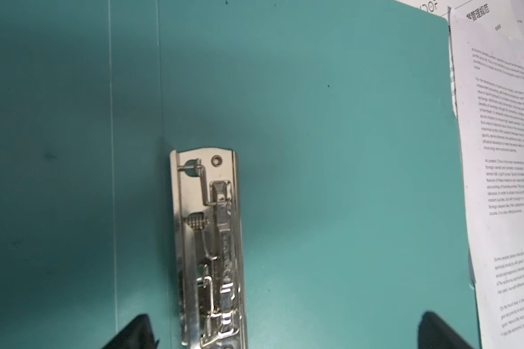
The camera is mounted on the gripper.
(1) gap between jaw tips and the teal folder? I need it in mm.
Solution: 137 mm
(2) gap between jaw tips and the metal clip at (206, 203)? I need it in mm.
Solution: 69 mm
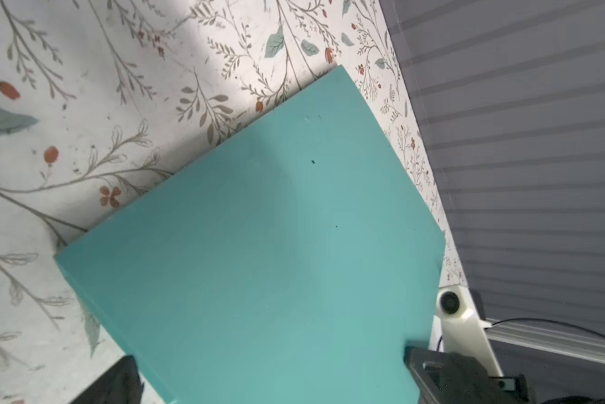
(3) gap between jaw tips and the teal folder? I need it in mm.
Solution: 91 mm
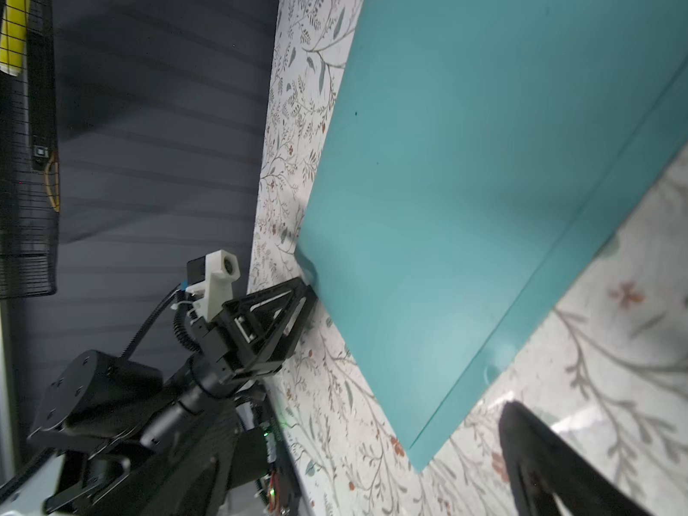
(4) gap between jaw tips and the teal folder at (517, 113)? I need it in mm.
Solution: 151 mm
